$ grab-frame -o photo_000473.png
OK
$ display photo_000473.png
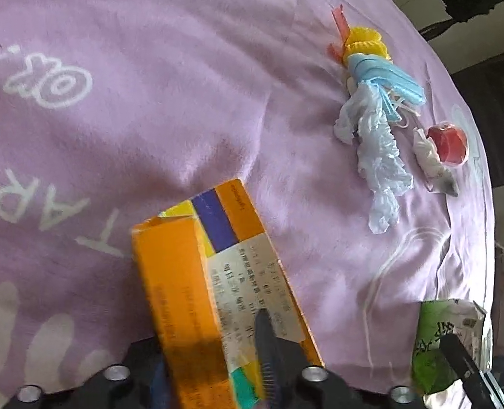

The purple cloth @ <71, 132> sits eleven centimetres from the camera.
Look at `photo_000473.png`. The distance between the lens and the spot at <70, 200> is ten centimetres.
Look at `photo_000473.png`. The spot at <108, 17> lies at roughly thirteen centimetres from the camera.
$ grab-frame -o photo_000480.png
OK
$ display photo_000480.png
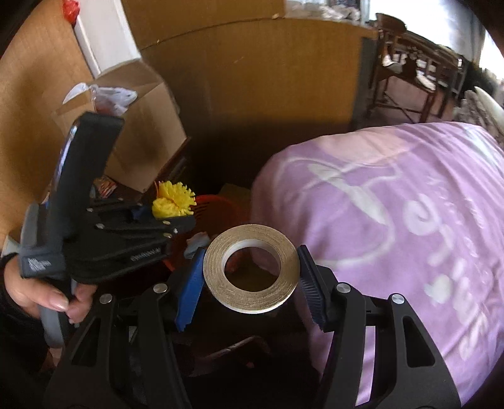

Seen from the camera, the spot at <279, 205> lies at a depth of twenty-four centimetres.
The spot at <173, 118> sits thirty-nine centimetres from the camera.
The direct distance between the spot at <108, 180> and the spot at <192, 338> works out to fifty-six centimetres.
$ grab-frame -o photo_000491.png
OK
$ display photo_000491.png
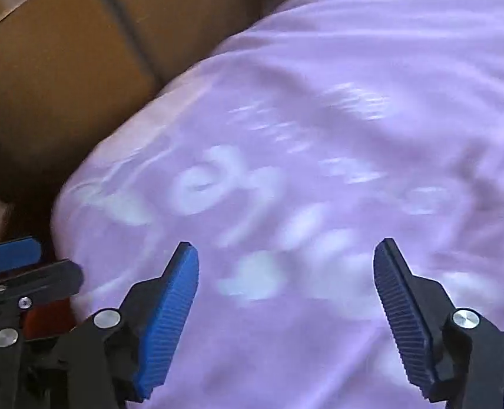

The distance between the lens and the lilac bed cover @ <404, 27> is thirty centimetres.
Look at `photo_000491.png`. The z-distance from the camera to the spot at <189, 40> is fifty-four centimetres.
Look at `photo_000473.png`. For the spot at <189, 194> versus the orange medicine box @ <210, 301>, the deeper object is the spot at <189, 194>.
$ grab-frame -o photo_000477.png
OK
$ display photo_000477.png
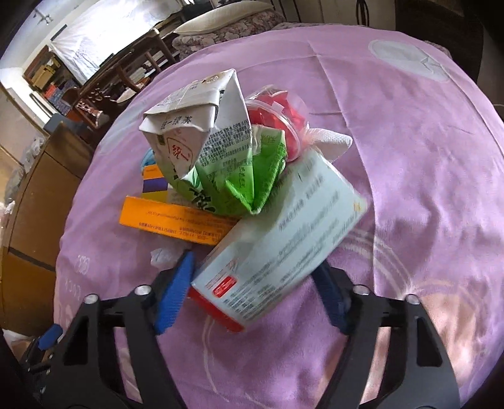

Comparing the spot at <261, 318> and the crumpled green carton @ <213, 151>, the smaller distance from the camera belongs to the crumpled green carton @ <213, 151>.
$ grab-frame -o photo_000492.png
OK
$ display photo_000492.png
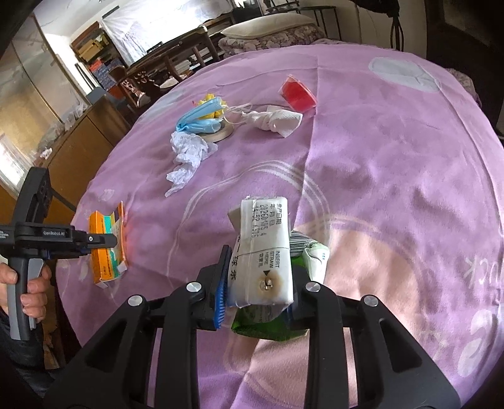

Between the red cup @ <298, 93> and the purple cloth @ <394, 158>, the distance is thirteen centimetres.
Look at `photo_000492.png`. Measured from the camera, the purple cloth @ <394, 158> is fifteen centimetres away.
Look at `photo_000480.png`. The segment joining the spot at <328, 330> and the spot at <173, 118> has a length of forty-seven centimetres.
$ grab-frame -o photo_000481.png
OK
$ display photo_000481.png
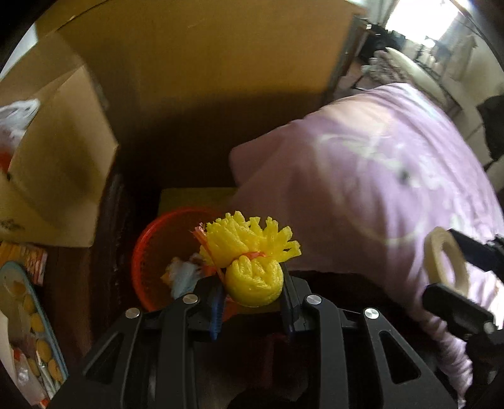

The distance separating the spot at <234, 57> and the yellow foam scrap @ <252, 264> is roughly thirty centimetres.
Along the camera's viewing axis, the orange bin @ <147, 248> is thirty-two centimetres out.
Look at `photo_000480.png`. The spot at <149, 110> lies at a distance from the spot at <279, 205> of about thirty-two centimetres.
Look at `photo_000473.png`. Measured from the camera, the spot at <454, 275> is twenty-seven centimetres away.
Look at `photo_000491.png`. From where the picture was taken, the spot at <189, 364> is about twenty-one centimetres away.
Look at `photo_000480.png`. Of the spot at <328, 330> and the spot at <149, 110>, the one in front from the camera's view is the spot at <328, 330>.
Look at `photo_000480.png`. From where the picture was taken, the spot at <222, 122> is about forty-six centimetres away.
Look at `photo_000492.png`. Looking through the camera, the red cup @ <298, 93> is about twenty centimetres away.
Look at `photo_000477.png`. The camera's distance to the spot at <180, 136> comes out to eight centimetres.
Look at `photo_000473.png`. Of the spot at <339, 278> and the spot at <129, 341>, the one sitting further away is the spot at <339, 278>.
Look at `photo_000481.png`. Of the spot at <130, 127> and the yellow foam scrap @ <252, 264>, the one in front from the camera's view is the yellow foam scrap @ <252, 264>.
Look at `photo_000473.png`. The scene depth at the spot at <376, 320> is eighteen centimetres.
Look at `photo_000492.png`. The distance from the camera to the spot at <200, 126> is twenty-five centimetres.
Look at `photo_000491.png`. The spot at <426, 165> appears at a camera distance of twenty-two centimetres.
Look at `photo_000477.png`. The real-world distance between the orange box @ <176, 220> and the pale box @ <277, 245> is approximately six centimetres.
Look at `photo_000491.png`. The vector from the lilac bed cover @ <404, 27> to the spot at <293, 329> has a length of twenty-nine centimetres.
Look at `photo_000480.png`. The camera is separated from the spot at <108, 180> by forty-one centimetres.
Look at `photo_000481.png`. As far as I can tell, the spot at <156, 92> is twenty-six centimetres from the camera.
